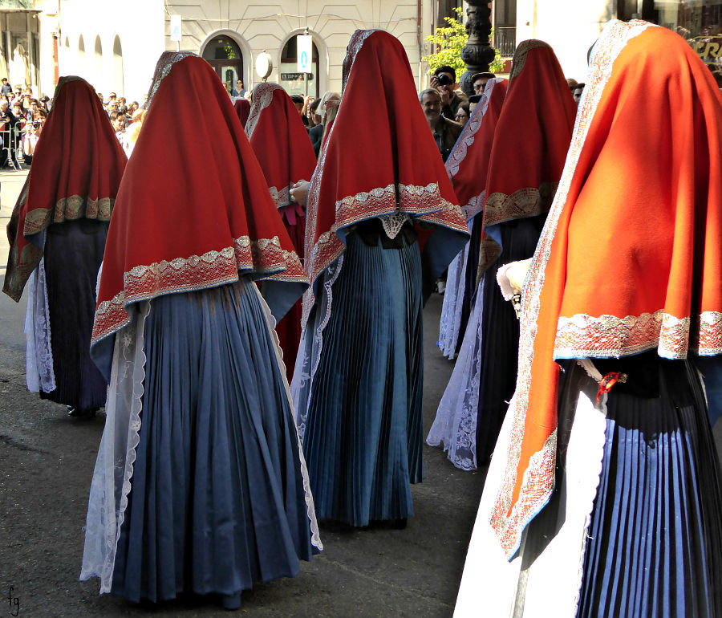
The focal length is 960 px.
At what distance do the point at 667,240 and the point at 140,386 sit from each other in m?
1.97

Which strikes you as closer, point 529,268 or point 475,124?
point 529,268

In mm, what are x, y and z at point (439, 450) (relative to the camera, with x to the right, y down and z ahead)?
(448, 812, 5496)

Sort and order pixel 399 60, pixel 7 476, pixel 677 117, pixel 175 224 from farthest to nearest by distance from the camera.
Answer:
pixel 7 476, pixel 399 60, pixel 175 224, pixel 677 117

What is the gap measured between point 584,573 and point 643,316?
0.69 m

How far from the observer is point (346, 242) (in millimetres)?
4305

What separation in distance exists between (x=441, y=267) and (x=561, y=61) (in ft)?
27.2

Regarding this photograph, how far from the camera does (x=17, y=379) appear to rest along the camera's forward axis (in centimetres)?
708

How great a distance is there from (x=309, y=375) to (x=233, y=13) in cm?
2949

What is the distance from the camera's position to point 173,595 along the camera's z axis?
11.3 feet

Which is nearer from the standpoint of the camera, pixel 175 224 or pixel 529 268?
pixel 529 268

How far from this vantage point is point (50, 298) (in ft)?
19.9

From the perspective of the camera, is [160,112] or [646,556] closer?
[646,556]

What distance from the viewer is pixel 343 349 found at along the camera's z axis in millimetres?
4352

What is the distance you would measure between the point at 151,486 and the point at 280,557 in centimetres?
56

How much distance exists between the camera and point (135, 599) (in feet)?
11.3

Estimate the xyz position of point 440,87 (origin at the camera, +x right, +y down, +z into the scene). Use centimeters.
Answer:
(85, -236, 1026)

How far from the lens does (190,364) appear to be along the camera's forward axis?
352cm

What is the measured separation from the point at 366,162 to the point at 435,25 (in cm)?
2983

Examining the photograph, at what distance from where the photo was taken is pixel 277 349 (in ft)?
12.3

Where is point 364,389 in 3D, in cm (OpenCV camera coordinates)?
(2, 36, 430)

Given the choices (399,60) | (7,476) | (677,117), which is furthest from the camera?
(7,476)

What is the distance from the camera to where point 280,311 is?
3.98m
